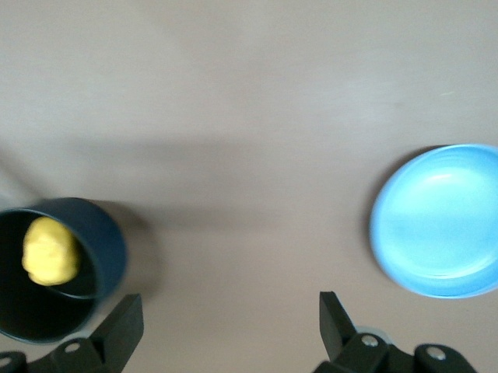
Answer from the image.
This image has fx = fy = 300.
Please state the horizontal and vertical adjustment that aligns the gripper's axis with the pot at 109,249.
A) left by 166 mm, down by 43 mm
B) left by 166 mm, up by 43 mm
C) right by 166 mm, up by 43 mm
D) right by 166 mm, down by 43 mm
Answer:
A
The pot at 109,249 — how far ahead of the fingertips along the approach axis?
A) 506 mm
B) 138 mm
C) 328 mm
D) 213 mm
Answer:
D
